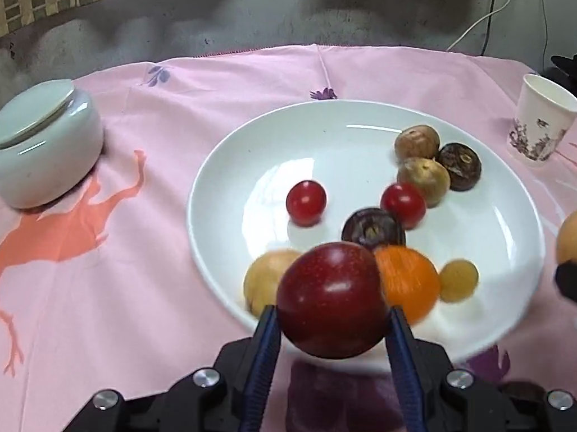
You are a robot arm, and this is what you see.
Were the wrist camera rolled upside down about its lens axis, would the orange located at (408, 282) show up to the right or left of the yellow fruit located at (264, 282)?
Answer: left
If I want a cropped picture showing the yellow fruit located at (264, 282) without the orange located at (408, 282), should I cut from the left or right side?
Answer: right
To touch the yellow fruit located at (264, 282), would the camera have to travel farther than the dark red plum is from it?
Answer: yes
